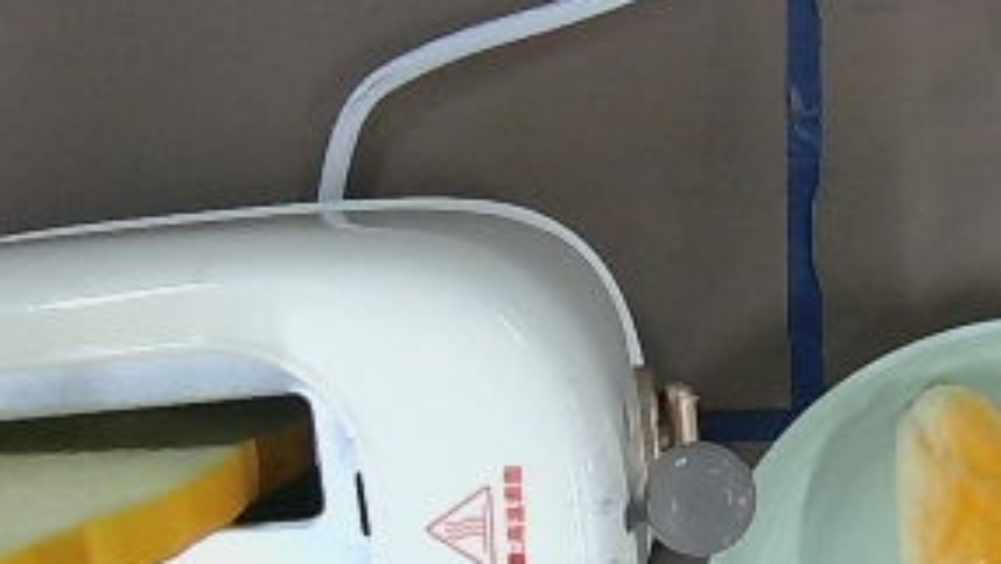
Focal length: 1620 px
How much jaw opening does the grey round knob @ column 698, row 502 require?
0.023 m

